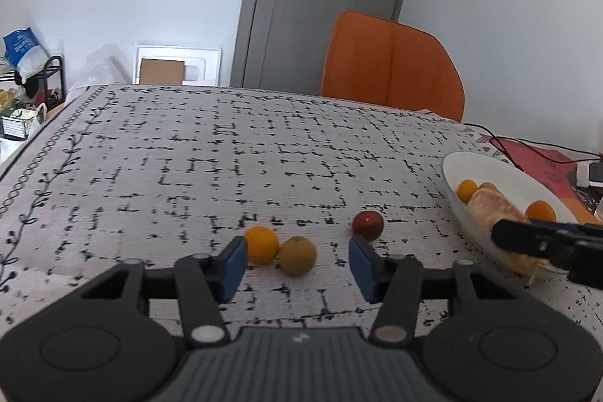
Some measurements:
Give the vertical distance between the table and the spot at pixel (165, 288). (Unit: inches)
3.1 inches
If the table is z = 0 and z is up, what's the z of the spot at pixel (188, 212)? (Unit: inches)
0.0 inches
